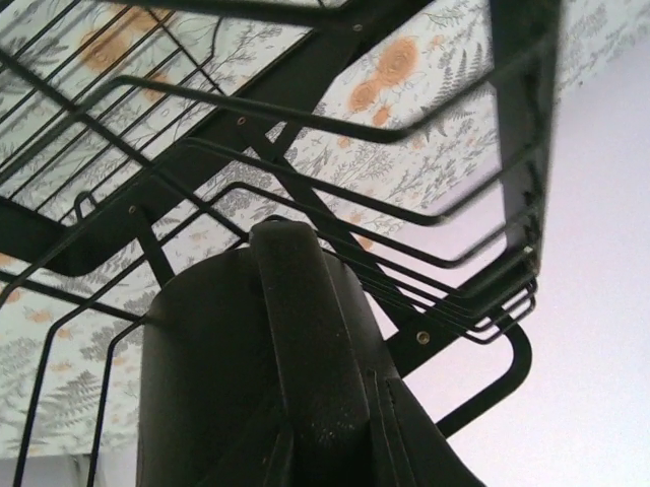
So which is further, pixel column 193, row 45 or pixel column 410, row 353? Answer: pixel column 193, row 45
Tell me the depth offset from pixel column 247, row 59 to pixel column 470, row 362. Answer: 8.1 inches
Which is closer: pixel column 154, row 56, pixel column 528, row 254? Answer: pixel column 528, row 254
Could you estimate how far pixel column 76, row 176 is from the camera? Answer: 12.4 inches
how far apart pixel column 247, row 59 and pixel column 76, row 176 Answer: 5.9 inches
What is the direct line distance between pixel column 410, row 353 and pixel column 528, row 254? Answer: 2.5 inches
